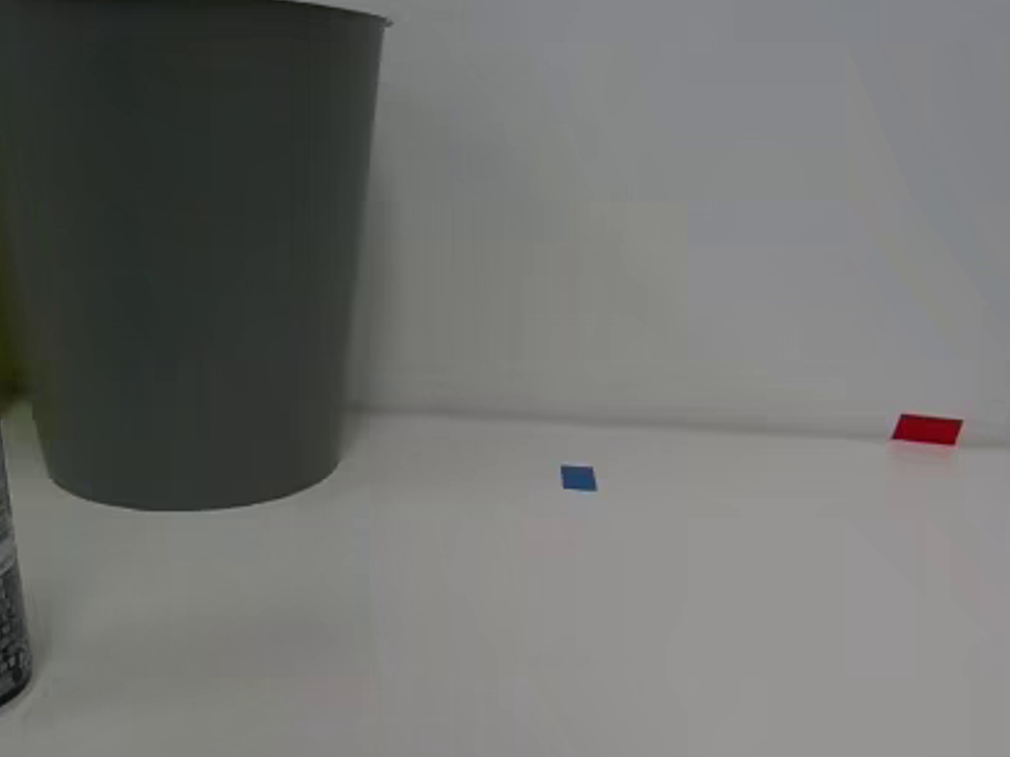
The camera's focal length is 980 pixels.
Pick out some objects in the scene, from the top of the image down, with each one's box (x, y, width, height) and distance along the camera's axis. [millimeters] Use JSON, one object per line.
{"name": "red tape piece", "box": [893, 414, 70, 33], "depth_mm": 655}
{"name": "blue tape square", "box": [561, 464, 37, 27], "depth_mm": 556}

